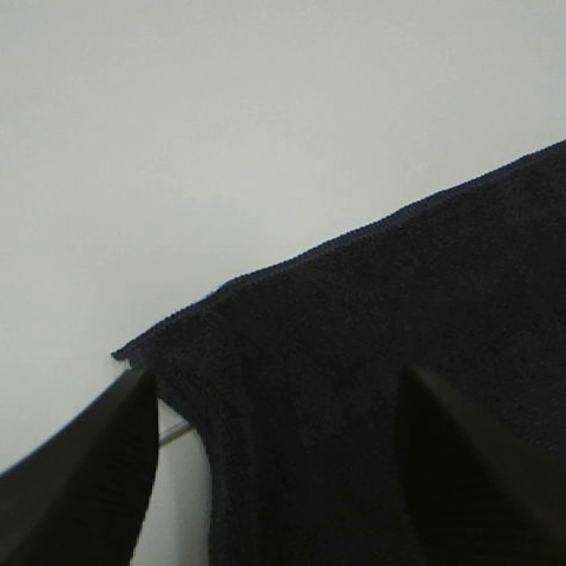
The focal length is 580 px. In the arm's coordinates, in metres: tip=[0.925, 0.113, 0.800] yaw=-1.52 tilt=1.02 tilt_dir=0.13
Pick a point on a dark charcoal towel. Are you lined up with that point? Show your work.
Dark charcoal towel: pixel (508, 283)
Where the gripper would land if lowered vertically: (300, 502)
Gap right in the picture ≈ 0.078 m
Gap up in the picture ≈ 0.073 m
Picture right, in the arm's axes = (cos(yaw), sin(yaw)) = (cos(-1.52), sin(-1.52)) = (0.051, -0.999)
Picture up, in the arm's axes = (-sin(yaw), cos(yaw)) = (0.999, 0.051)
Move = gap right * picture right + gap up * picture up = 0.078 * (0.051, -0.999) + 0.073 * (0.999, 0.051) = (0.077, -0.074) m
New position = tip + move = (0.925, 0.113) + (0.077, -0.074) = (1.002, 0.039) m
Length of the move = sqrt(0.077^2 + (-0.074)^2) = 0.107 m
Lined up (within 0.02 m)? 0.107 >= 0.02, so no
